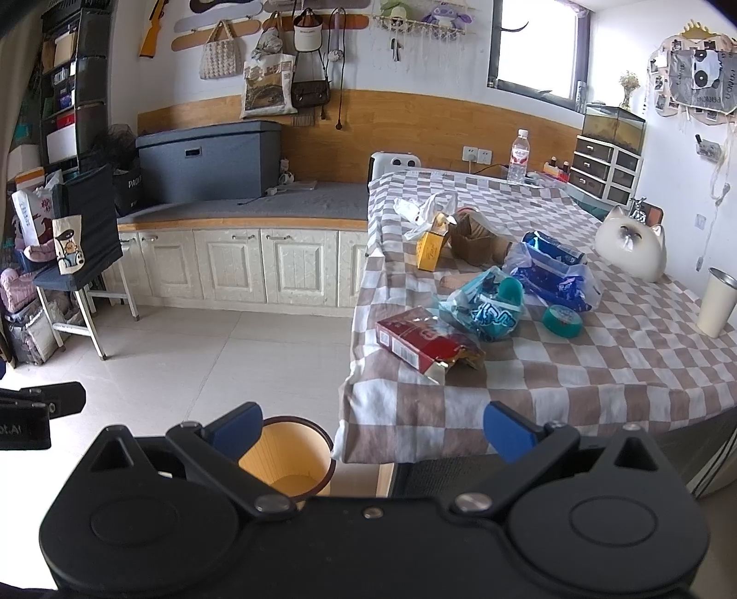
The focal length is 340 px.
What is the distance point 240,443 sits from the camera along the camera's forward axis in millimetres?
111

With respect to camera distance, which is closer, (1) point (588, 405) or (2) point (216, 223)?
(1) point (588, 405)

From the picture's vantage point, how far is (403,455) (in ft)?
0.805

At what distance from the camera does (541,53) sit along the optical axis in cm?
139.4

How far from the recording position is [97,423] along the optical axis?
96.3 centimetres

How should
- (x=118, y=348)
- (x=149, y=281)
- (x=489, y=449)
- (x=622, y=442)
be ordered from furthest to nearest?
(x=149, y=281)
(x=118, y=348)
(x=489, y=449)
(x=622, y=442)

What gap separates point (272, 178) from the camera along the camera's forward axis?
161.1 cm

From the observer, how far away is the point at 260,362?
1.354 meters

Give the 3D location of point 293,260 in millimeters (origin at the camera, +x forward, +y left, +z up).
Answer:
(1475, 366, 266)

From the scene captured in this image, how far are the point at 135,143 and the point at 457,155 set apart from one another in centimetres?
177.1

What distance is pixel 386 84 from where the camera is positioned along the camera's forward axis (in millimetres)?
1503

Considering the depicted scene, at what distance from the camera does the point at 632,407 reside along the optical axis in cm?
26.0

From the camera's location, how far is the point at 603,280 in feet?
1.627

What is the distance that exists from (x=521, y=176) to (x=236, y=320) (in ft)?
4.541

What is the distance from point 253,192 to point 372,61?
0.940m

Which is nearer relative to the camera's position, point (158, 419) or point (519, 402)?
point (519, 402)

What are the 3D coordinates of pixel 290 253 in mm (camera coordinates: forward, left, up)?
(1455, 373, 296)

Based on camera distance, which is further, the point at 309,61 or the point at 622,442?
the point at 309,61

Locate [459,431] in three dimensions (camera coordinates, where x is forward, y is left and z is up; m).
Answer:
(0.251, -0.064, -0.085)

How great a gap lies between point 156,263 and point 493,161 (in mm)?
1895

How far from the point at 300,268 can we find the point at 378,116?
0.929 meters

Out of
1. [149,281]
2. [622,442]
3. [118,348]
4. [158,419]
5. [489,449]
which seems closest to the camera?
[622,442]

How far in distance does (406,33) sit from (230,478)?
200.1cm
